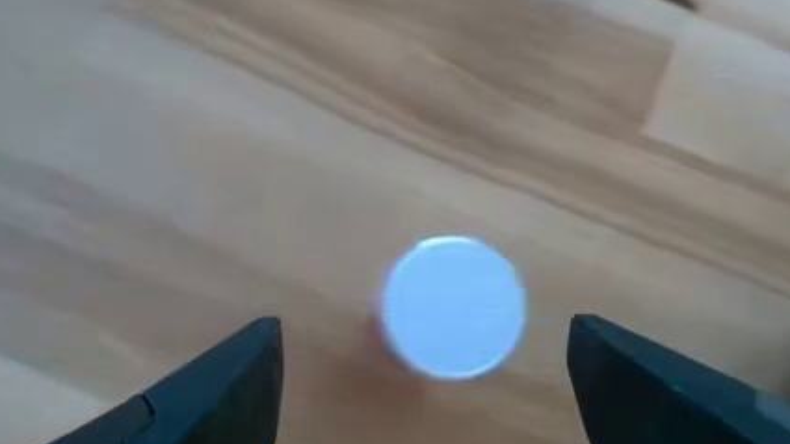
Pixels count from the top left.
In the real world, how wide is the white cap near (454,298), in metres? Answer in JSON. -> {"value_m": 0.026}
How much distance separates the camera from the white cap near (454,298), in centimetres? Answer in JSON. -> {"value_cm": 10.9}
